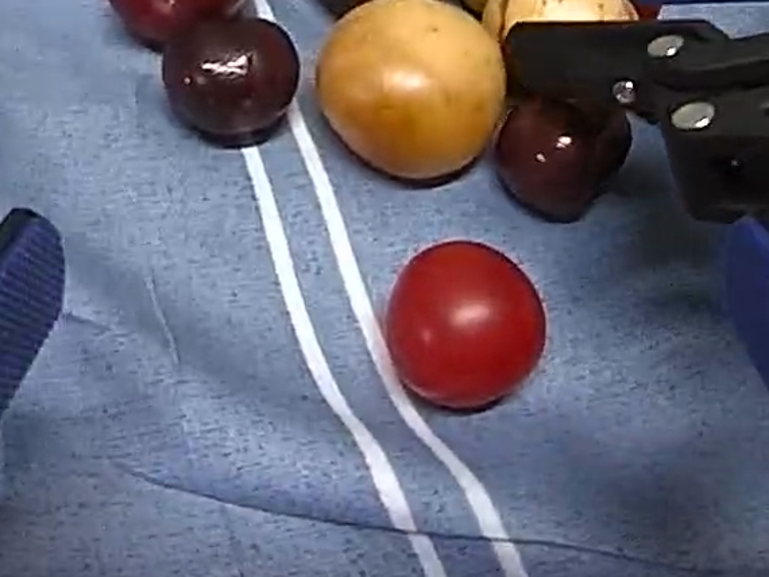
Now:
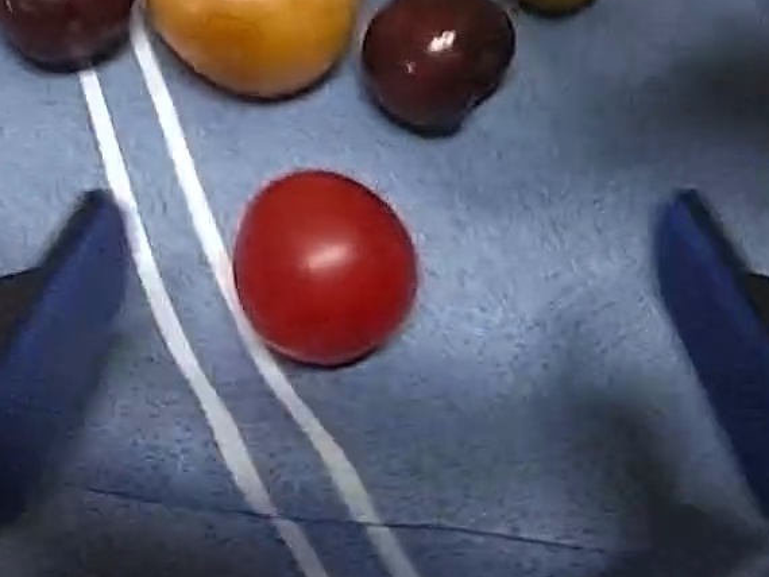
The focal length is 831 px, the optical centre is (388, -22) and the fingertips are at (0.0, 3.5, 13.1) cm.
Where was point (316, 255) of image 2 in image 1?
[459, 315]
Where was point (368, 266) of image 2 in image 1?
[505, 328]
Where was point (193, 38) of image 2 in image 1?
[355, 123]
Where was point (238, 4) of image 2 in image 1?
[400, 97]
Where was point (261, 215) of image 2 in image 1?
[412, 279]
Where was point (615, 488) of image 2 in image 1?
[706, 518]
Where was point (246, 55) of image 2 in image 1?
[403, 142]
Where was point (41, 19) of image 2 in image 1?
[215, 96]
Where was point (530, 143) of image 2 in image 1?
[639, 233]
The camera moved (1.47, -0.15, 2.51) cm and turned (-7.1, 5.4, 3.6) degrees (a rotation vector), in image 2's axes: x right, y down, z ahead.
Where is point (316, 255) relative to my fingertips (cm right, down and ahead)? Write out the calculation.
In image 1: (459, 315)
Lens distortion: too large to triangulate
Depth by eye ~ 12.3 cm
Right of the camera ~ -1.1 cm
Down from the camera ~ 4.3 cm
Offset = (right, down, depth) - fingertips = (-1.1, 4.3, 12.3) - (0.0, 3.5, 13.1) = (-1.1, 0.8, -0.8) cm
Would closing now pinch that exact spot? yes
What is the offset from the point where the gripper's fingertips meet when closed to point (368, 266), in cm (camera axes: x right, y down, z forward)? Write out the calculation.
In image 1: (505, 328)
Lens distortion: too large to triangulate
Depth by eye ~ 12.3 cm
Right of the camera ~ -0.3 cm
Down from the camera ~ 4.5 cm
Offset = (right, down, depth) - fingertips = (-0.3, 4.5, 12.3) - (0.0, 3.5, 13.1) = (-0.3, 1.0, -0.8) cm
Would closing now pinch that exact spot? yes
